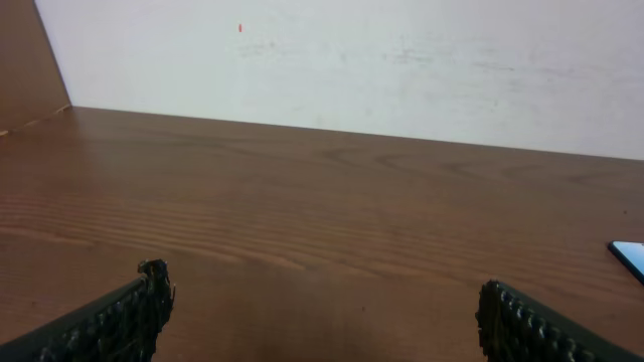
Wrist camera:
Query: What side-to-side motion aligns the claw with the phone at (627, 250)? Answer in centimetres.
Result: Right by 34.3 centimetres.
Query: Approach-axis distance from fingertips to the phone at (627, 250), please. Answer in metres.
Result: 0.224 metres.
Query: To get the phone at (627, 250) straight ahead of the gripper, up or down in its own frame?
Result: Down.
